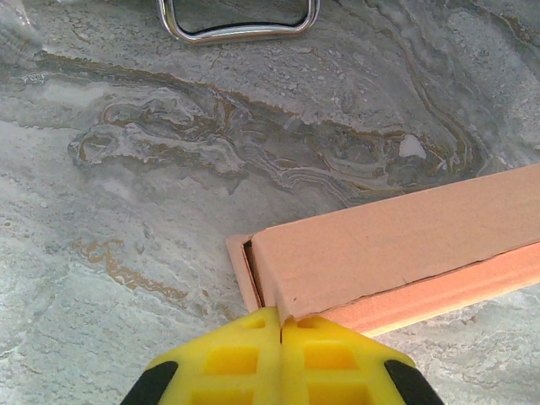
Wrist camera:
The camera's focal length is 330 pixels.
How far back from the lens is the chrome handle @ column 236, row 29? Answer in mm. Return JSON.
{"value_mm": 216}
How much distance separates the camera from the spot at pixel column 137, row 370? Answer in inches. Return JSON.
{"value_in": 7.3}
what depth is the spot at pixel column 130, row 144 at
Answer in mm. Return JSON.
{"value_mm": 203}
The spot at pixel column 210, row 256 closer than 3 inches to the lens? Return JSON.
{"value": false}
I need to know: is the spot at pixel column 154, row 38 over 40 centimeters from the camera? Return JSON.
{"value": false}
